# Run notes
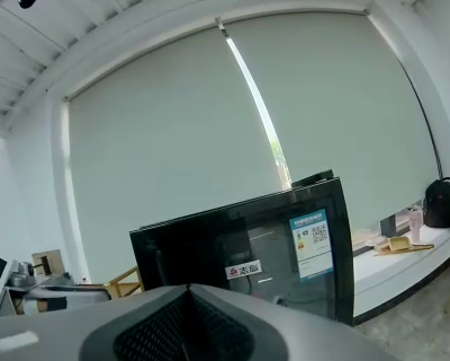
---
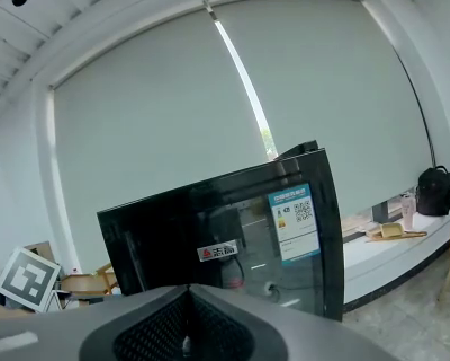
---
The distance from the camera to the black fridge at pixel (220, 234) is 25 cm.
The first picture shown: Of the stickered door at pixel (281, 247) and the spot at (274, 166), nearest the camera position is the stickered door at pixel (281, 247).
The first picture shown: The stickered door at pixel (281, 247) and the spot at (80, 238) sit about 174 cm from each other.
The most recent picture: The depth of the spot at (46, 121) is 114 cm.
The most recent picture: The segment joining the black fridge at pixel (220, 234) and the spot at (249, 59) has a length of 139 cm.
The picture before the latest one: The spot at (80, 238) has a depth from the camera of 117 cm.
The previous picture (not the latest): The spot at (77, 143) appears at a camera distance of 131 cm.
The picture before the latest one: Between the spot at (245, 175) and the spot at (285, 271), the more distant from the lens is the spot at (245, 175).
